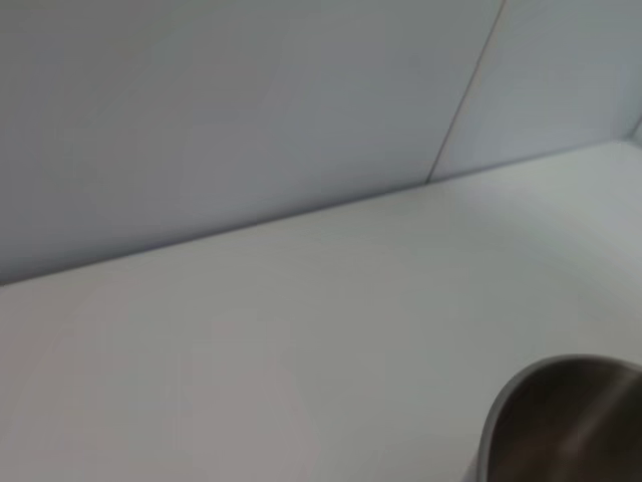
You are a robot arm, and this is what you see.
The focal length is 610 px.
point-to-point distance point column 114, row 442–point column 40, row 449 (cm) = 3.0
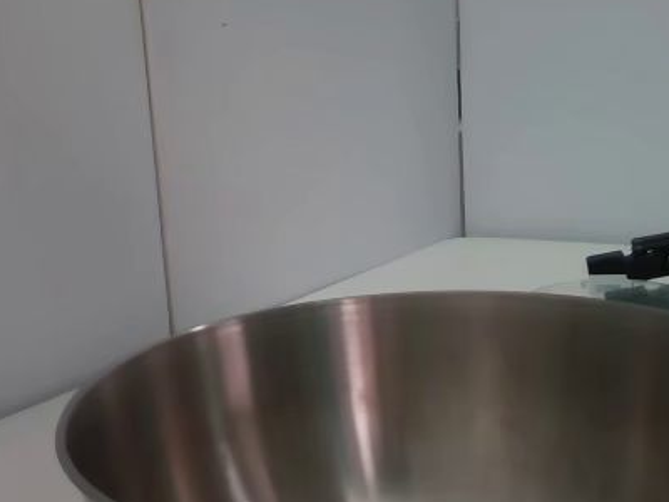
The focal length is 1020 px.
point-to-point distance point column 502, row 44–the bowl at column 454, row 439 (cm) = 59.4
